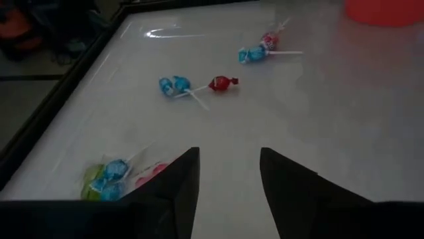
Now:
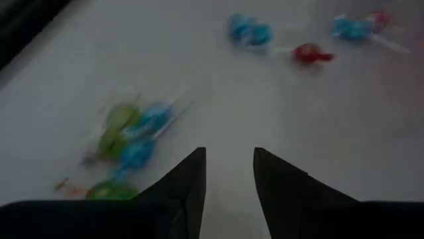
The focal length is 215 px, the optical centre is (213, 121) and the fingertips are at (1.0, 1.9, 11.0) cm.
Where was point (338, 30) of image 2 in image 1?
[243, 58]
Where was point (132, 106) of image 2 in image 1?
[99, 164]
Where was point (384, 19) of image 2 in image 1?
[272, 38]
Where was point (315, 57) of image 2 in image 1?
[227, 83]
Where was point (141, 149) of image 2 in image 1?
[113, 191]
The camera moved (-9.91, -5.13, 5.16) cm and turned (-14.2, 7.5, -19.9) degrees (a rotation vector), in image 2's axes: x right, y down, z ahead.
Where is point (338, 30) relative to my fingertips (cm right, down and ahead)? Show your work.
In image 1: (243, 58)
Lens distortion: small
Without the rotation = (243, 58) rotated by (14.2, -7.5, 19.9) degrees = (248, 8)
Shift in x = 248 - 338 = -90 px
Pixels from centre = 248 - 213 = 35 px
Depth = (focal length * move right - pixels from centre * move ahead) / shift = (215 * (-9.91) - 35 * 5.16) / (-90) = (-2130.65 - 180.6) / (-90) = -2311.25 / (-90) = 25.7 cm
Right of the camera ~ 15.2 cm
Down from the camera ~ -10.9 cm
From the fingertips = (right, down, depth) - fingertips = (15.2, -10.9, 25.7) - (1.0, 1.9, 11.0) = (14.2, -12.8, 14.7) cm
Between the fingers? no
